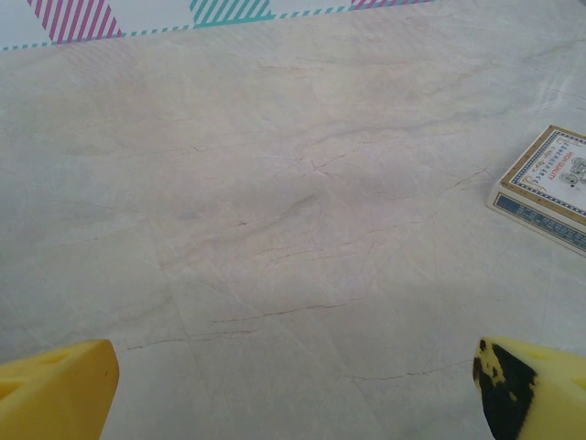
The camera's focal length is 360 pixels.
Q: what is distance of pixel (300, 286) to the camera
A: That's 17.7 centimetres.
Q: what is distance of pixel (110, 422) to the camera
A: That's 14.8 centimetres.
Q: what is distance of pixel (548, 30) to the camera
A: That's 29.4 centimetres.
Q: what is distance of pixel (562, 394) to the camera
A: That's 6.4 centimetres.
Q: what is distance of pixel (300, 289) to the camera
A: That's 17.6 centimetres.
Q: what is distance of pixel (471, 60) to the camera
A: That's 27.9 centimetres.
